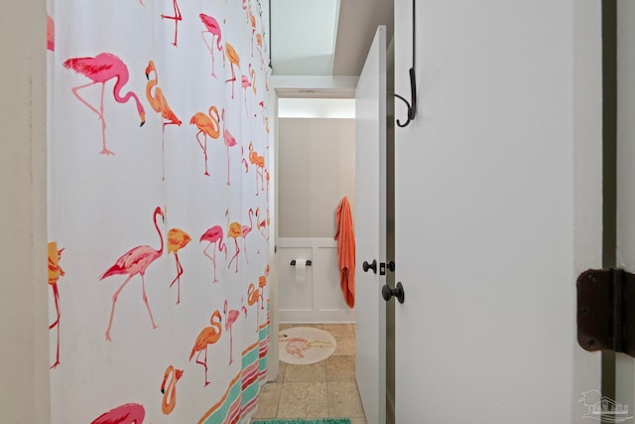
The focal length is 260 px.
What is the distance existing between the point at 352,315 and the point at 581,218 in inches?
99.7

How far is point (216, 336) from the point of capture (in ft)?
2.85

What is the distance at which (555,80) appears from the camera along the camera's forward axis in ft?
1.03

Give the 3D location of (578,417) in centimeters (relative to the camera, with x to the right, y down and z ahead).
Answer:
(30, 23, 29)

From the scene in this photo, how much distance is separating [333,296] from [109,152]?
95.1 inches

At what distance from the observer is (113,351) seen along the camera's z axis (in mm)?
505

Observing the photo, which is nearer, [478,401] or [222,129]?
[478,401]

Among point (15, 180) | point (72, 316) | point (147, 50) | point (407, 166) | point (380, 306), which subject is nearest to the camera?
point (15, 180)

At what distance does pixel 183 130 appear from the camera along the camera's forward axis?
0.71 metres

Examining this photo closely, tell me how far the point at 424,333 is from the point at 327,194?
209cm

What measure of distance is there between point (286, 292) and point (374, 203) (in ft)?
5.87

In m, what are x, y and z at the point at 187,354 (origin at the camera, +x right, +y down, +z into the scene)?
(-0.37, 0.40, 0.72)

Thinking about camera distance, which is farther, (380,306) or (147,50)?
(380,306)

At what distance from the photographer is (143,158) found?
562mm

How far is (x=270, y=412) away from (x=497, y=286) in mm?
1589

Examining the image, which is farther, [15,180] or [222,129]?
[222,129]

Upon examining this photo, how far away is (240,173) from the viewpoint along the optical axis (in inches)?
42.6

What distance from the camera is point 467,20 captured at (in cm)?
48

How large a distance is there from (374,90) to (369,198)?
0.50m

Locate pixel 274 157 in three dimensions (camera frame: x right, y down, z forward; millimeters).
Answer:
(-312, -394, 1856)

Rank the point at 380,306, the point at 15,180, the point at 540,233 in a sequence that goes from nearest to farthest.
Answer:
the point at 15,180
the point at 540,233
the point at 380,306

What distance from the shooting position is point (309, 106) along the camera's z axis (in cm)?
288

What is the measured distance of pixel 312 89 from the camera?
5.98 ft
